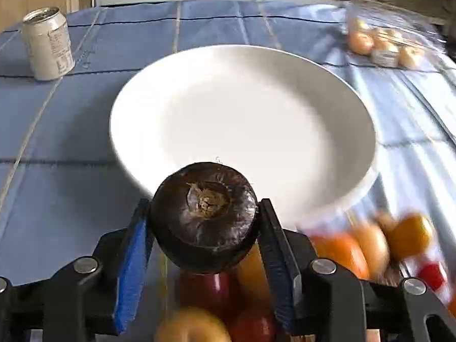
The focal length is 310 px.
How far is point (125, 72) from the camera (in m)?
0.401
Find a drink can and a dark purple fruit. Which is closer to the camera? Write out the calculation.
Drink can: at (45, 30), depth ≈ 34.2 cm
Dark purple fruit: at (203, 209), depth ≈ 10.5 cm
Compare the depths: 10.5 < 34.2
Closer: dark purple fruit
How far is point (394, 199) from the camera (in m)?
0.252
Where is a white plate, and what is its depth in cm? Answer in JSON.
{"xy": [268, 113], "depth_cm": 33.5}
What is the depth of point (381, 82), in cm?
39.7
